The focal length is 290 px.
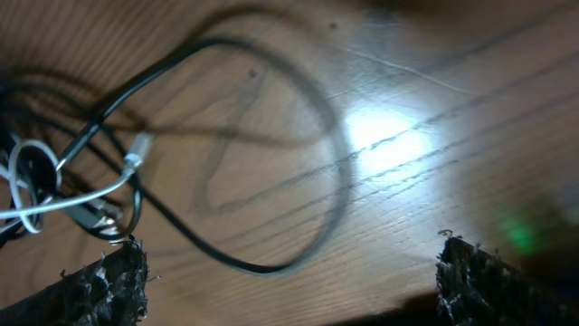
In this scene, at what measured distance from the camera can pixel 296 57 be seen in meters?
0.136

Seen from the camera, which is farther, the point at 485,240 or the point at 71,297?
the point at 485,240

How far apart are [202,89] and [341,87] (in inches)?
2.83

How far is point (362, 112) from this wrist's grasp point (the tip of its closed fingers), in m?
0.086

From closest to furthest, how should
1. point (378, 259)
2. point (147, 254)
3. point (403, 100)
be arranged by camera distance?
point (403, 100) → point (378, 259) → point (147, 254)

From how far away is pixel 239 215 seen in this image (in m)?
0.200

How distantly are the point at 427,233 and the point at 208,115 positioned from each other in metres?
0.147

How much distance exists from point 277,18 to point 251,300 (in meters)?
0.224

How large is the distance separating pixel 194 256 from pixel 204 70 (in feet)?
0.508

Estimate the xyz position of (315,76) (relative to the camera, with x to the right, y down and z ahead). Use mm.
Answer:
(13, -40, 139)

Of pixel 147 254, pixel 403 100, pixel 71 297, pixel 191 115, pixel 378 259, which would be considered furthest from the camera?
pixel 147 254

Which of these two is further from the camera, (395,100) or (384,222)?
(384,222)

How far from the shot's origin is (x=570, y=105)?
12.5 centimetres

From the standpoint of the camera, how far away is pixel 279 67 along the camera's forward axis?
14.0 cm

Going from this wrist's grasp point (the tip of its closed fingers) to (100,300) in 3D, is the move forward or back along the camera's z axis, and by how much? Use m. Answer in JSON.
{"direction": "back", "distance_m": 0.019}

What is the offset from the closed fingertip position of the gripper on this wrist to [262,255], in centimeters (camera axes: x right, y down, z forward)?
(-1.8, 3.5, 12.4)

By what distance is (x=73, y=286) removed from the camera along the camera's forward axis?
69 millimetres

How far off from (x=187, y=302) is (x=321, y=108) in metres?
0.238

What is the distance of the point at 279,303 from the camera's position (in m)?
0.249

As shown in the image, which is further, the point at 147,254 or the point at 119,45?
the point at 147,254

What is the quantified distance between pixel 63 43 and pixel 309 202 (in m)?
0.162

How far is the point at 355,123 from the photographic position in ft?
0.487

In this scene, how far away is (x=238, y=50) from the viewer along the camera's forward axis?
5.49 inches

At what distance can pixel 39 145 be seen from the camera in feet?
0.627

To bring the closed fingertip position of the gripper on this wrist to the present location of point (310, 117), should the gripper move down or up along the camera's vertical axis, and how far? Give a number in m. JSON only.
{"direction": "up", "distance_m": 0.058}

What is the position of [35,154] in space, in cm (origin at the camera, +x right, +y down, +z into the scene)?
(-16.9, -0.5, 19.5)

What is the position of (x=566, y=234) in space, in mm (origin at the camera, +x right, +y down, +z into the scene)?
(153, 39, 159)
